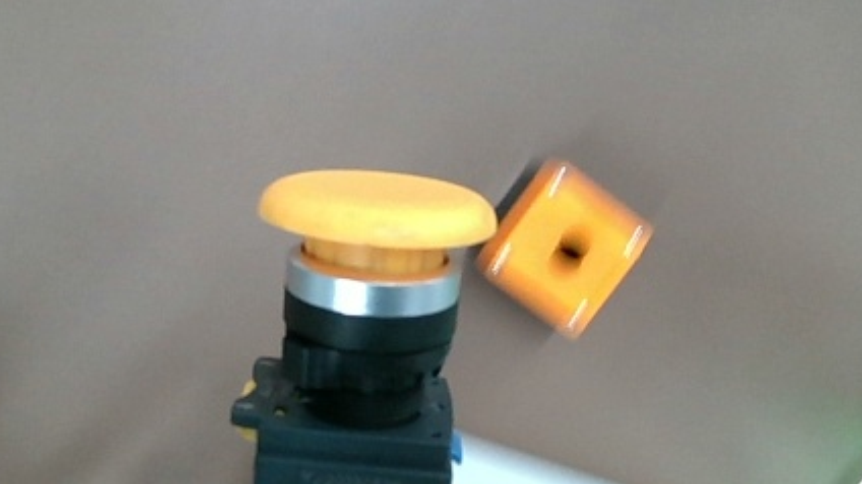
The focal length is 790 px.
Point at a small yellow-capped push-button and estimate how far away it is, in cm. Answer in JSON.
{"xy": [368, 222], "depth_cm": 12.4}
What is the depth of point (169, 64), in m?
0.501
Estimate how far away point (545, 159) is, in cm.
54.5
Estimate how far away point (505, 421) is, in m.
0.579
